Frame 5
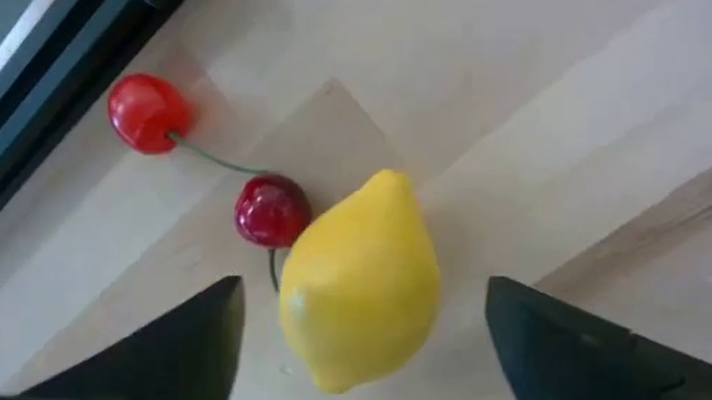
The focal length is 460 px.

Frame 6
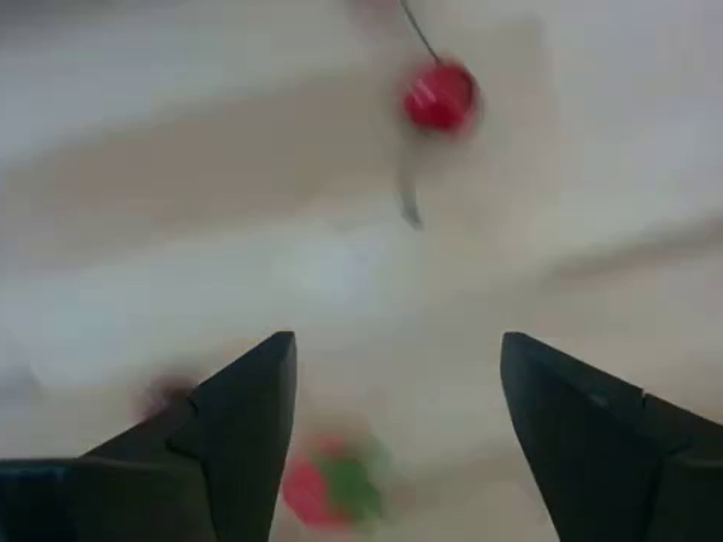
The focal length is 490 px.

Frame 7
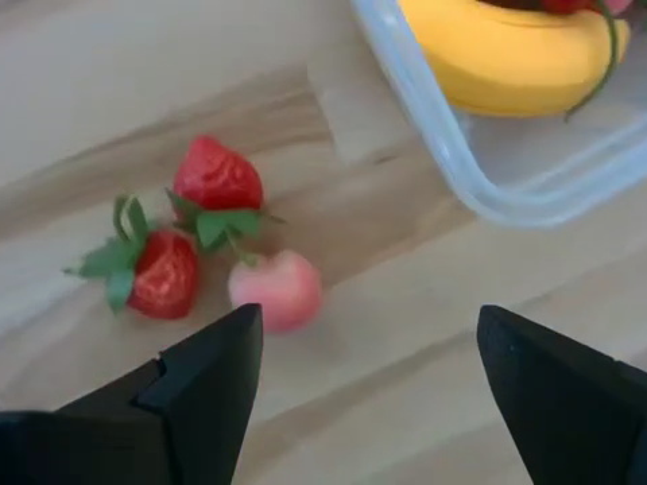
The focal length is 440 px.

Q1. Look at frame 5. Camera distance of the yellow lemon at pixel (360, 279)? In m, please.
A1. About 0.111 metres.

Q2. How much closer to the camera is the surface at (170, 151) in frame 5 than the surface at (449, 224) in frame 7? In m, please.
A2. 0.038 metres.

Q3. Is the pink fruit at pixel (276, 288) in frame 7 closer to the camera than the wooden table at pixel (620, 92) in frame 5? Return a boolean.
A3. False

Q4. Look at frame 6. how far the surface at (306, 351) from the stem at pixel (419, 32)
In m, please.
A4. About 0.120 metres.

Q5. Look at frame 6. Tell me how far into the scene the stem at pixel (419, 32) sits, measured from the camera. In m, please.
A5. About 0.158 metres.

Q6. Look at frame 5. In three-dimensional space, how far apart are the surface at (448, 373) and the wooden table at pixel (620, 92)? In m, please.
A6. About 0.096 metres.

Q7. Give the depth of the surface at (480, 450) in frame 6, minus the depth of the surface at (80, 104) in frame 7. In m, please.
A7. 0.053 metres.

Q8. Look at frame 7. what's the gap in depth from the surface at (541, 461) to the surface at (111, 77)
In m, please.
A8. About 0.083 metres.

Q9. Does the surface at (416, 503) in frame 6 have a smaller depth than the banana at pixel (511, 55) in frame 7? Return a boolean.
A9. False

